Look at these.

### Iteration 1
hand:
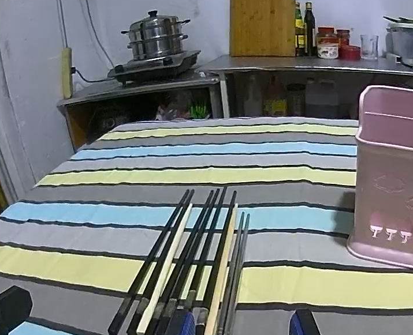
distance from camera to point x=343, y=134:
0.595 m

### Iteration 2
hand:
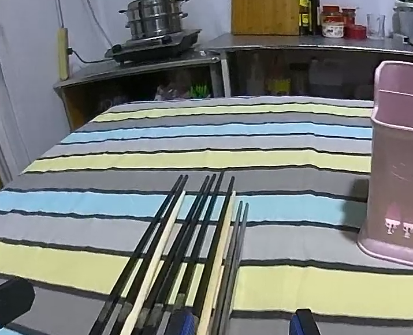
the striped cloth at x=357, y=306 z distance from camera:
0.211 m
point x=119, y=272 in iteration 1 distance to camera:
0.323 m
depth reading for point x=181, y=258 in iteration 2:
0.284 m
